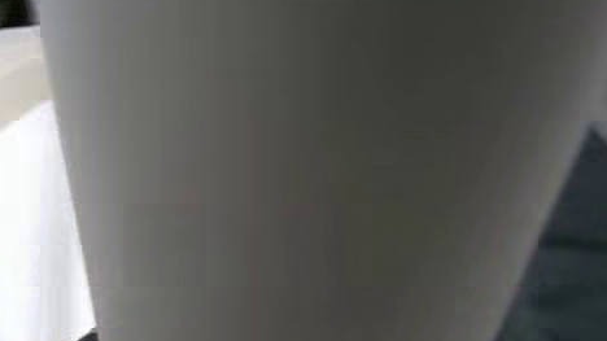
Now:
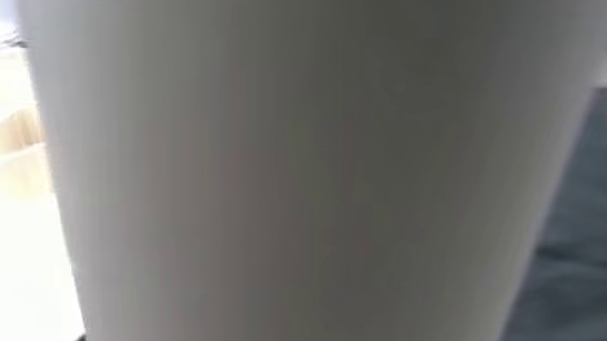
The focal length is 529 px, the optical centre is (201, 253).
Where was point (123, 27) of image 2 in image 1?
out of view
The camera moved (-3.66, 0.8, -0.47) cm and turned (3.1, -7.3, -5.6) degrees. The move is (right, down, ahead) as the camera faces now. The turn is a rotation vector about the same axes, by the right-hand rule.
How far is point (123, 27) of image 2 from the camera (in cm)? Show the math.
In image 1: out of view, so can't triangulate
Depth by eye ≈ 4.2 cm
